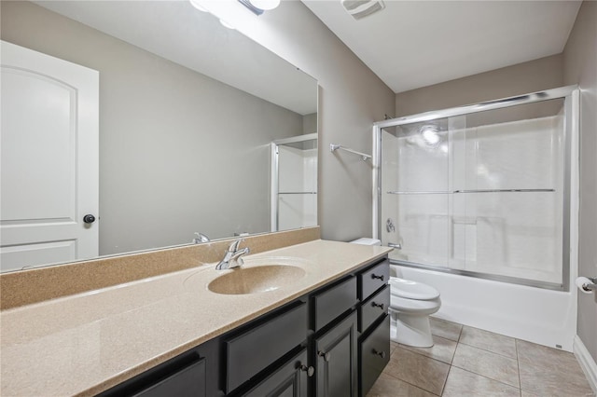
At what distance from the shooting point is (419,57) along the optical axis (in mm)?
2459

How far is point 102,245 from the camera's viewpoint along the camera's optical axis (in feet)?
2.85

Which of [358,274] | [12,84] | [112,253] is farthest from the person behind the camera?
[358,274]

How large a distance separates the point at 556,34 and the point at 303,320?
9.80ft

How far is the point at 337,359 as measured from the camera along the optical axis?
1039mm

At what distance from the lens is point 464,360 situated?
1759 mm

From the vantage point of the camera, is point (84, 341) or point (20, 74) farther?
point (20, 74)

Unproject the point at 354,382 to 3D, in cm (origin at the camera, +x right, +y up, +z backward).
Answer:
(25, -83, -117)

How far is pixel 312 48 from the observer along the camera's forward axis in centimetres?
187

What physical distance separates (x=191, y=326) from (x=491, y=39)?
2.96 m

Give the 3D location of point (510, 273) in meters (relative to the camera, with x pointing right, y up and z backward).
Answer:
(2.01, -0.71, -2.46)

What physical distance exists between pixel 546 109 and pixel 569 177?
2.44 feet

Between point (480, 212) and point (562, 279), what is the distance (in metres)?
0.83

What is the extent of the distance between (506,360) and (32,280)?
2541mm

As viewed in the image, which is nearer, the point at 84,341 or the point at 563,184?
the point at 84,341

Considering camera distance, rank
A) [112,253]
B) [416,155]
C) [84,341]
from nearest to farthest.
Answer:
[84,341] < [112,253] < [416,155]

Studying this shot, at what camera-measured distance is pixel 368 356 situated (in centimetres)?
129

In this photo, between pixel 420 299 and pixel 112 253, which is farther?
pixel 420 299

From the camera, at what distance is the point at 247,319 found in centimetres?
66

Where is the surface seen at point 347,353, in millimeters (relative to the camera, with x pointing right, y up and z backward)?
(210, -667, -1110)

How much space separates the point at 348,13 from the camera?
6.08 ft

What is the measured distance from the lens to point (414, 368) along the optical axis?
1674mm

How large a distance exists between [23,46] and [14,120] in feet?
0.70
